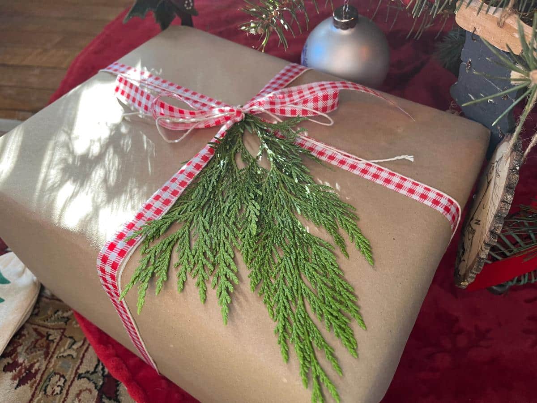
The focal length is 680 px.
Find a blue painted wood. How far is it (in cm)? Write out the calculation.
Position in the image: (483, 89)
Edge pixels: (466, 31), (499, 142)
Size in pixels = sqrt((499 - 466)**2 + (142 - 31)**2) = 116 px
True size ~ 8.7 cm
Depth = focal length * true size / size in pixels = 680 * 8.7 / 116 = 51.0 cm
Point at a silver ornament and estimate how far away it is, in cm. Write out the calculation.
Position in the image: (348, 48)
Edge pixels: (311, 32), (389, 64)
Size in pixels = sqrt((389 - 311)**2 + (64 - 32)**2) = 84 px
True size ~ 7.1 cm
Depth = focal length * true size / size in pixels = 680 * 7.1 / 84 = 57.5 cm
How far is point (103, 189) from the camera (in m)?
0.476
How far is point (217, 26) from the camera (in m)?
0.764
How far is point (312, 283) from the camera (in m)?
0.427
